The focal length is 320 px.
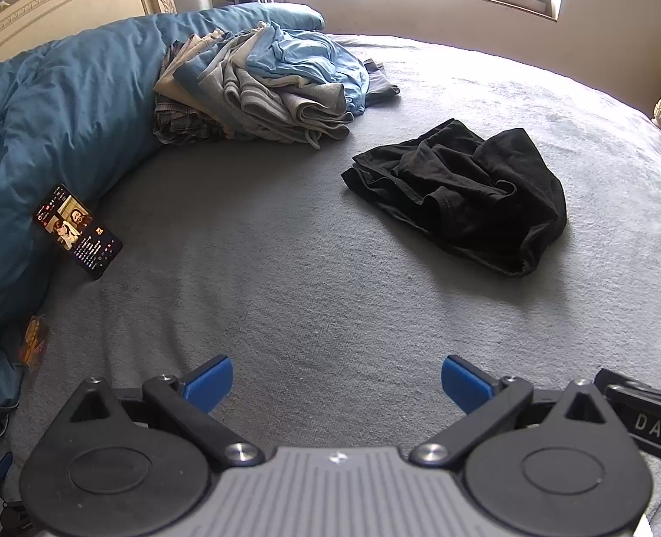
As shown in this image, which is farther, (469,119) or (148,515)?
(469,119)

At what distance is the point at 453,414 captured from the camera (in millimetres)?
271

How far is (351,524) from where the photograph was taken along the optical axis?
0.134ft

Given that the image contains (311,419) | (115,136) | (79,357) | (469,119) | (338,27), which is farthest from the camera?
(338,27)

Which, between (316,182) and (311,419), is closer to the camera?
(311,419)

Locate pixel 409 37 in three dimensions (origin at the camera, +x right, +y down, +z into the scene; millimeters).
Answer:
(389, -1159, 1263)

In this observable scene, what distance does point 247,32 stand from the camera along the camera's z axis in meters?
0.526

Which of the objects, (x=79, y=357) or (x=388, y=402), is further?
(x=79, y=357)

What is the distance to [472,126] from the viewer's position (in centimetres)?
52.6

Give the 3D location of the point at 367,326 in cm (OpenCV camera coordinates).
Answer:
(3.9, 6.1, 33.3)

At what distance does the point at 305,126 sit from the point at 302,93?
0.082 m

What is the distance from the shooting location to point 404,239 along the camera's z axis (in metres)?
0.388

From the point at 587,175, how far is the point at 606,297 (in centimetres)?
27.6

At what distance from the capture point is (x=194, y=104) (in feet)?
1.579

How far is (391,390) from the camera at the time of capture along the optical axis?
0.960ft

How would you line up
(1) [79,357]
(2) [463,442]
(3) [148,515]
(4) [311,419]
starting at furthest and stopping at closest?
(1) [79,357] > (4) [311,419] > (2) [463,442] > (3) [148,515]

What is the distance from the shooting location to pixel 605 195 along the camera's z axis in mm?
410

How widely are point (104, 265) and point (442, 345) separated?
0.499m

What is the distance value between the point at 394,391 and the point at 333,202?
262 millimetres

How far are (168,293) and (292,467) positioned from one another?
1.259ft

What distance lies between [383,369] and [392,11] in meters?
1.658

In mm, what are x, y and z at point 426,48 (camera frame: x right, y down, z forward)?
(291, -679, 786)

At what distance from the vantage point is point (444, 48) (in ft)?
2.608
